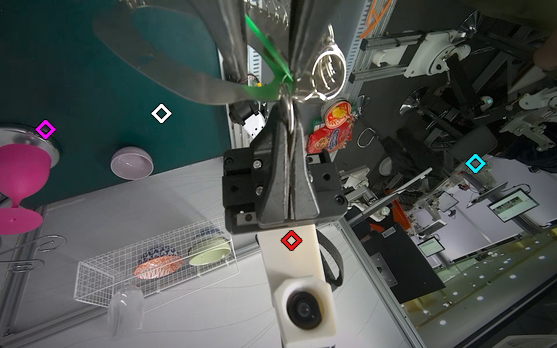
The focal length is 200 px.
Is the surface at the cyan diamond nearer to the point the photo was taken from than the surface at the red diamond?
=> No
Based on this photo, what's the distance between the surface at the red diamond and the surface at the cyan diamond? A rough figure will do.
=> Approximately 135 in
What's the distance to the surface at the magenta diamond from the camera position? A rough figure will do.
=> Approximately 21 in
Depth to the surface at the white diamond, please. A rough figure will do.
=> Approximately 25 in
